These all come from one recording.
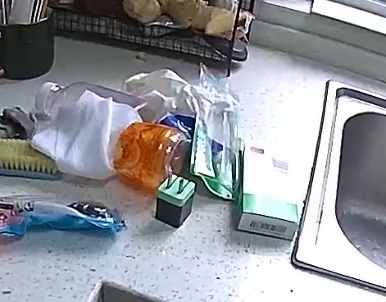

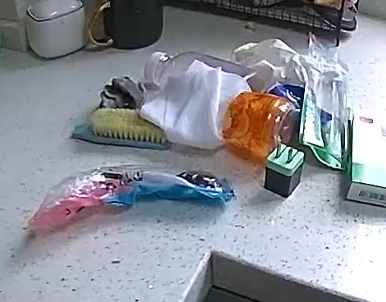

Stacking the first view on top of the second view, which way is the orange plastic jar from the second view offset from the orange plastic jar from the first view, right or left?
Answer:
right
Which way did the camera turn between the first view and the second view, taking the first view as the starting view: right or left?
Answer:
left
